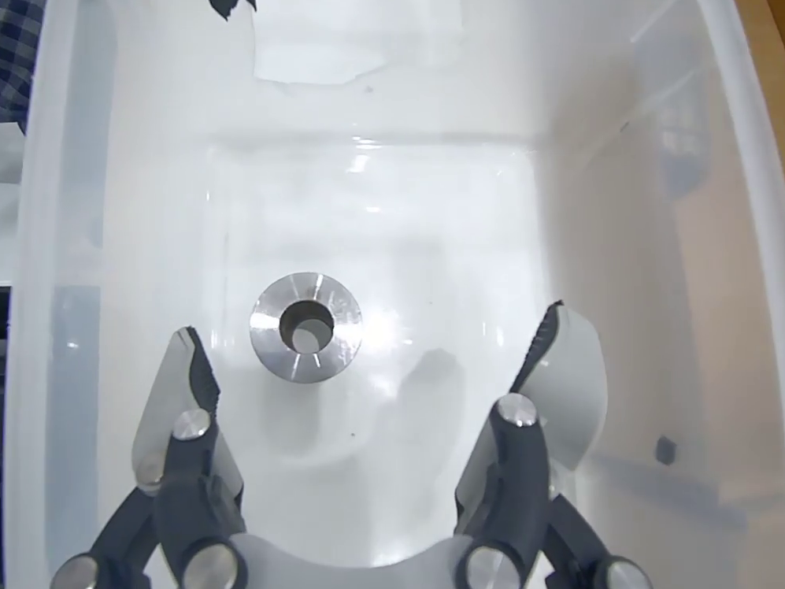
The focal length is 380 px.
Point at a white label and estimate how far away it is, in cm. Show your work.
Location: (350, 20)
Opposite edges: (255, 10), (461, 17)
Apparent size = sqrt((461 - 255)^2 + (17 - 10)^2) = 206 px
Actual size: about 7.0 cm
Depth = focal length * actual size / apparent size = 380 * 7.0 / 206 = 12.9 cm
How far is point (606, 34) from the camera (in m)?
0.133
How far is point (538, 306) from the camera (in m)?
0.188
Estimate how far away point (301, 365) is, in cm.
12.4
